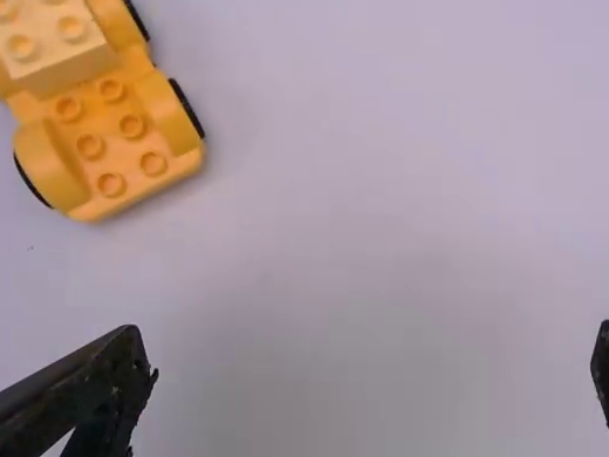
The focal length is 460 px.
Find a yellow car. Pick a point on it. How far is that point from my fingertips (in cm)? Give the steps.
Where the fingertips would meet: pixel (371, 349), depth ≈ 9.5 cm
Yellow car: pixel (110, 131), depth ≈ 16.7 cm
Forward = object depth - fingertip depth = 16.7 - 9.5 = 7.2 cm
Right of the fingertips ≈ -9.5 cm
Down from the fingertips ≈ -5.3 cm
Straight-line distance = sqrt(forward^2 + right^2 + down^2) = sqrt(7.2^2 + (-9.5)^2 + (-5.3)^2) = 13.0 cm
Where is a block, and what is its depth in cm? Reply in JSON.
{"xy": [50, 43], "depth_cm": 15.1}
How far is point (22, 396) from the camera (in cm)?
6.5
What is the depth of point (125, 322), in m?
0.17
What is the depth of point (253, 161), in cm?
19.6
